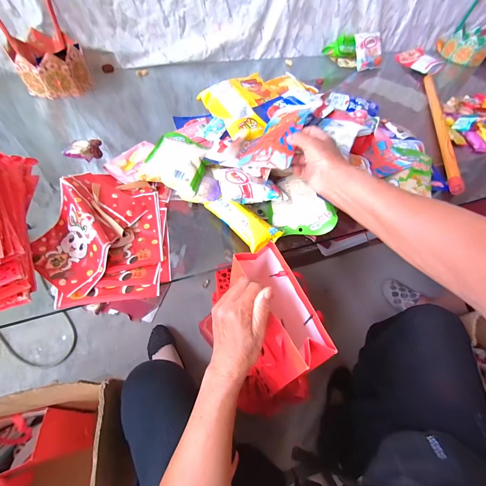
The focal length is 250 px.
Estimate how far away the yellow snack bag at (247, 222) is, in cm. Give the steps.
Opposite edges: (203, 204), (282, 234)
Actual size ≈ 15.4 cm
Size in the image = √((282 - 203)² + (234 - 204)²) = 85 px
Depth = focal length × actual size / size in the image = 250 × 15.4 / 85 = 45.3 cm
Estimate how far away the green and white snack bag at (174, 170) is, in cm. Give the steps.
Opposite edges: (151, 150), (203, 177)
Actual size ≈ 12.4 cm
Size in the image = √((203 - 151)² + (177 - 150)²) = 59 px
Depth = focal length × actual size / size in the image = 250 × 12.4 / 59 = 52.5 cm
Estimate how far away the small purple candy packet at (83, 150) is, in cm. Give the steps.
Opposite edges: (63, 153), (101, 150)
Actual size ≈ 8.6 cm
Size in the image = √((101 - 63)² + (153 - 150)²) = 38 px
Depth = focal length × actual size / size in the image = 250 × 8.6 / 38 = 56.6 cm
